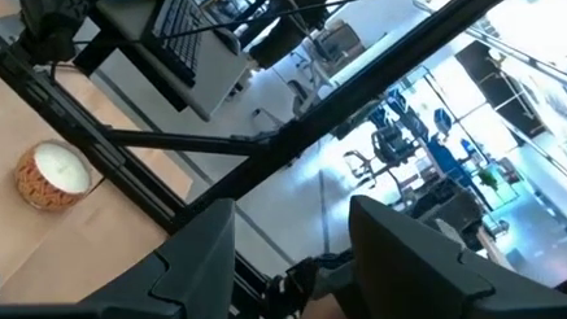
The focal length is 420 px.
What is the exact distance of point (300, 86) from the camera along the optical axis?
14.646 feet

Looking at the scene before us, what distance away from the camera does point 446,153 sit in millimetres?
4918

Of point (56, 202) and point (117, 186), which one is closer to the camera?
point (56, 202)

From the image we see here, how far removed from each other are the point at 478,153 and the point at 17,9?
4961 millimetres

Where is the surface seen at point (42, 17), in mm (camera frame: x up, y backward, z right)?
(194, -537, -330)

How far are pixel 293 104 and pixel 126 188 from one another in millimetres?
3986

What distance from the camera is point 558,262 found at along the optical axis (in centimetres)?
475.6

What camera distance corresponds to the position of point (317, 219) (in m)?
3.913

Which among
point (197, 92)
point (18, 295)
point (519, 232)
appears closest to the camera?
point (18, 295)

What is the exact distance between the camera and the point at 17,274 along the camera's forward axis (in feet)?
1.500

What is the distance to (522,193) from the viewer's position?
192.84 inches

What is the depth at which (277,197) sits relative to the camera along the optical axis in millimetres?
3506

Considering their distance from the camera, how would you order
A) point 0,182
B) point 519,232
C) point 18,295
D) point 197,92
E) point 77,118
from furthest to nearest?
point 519,232 > point 197,92 > point 77,118 > point 18,295 > point 0,182

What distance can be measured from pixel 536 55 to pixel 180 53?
14.479 feet

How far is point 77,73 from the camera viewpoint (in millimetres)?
748

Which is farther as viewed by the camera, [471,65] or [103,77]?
[471,65]

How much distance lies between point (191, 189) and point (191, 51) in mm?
378

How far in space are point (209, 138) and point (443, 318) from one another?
594 millimetres

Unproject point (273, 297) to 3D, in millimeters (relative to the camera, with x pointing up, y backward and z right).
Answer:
(-256, -794, -21)

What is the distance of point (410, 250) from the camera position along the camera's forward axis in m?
0.077

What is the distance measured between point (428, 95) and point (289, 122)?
452.4cm

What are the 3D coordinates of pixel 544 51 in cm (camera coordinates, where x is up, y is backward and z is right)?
(105.9, -421.0, 252.1)
